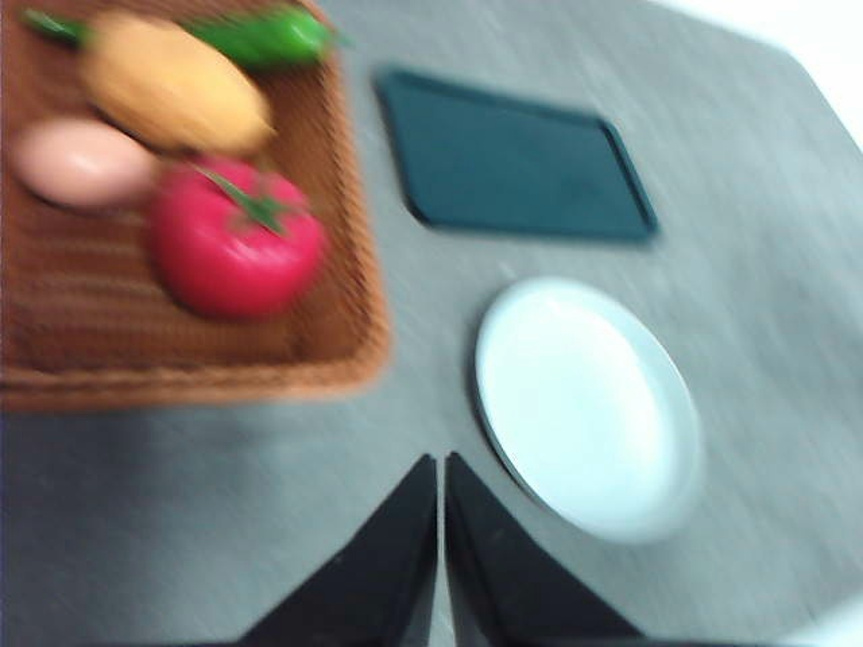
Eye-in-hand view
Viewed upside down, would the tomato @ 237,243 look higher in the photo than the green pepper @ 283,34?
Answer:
yes
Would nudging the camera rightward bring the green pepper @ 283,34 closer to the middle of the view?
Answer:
no
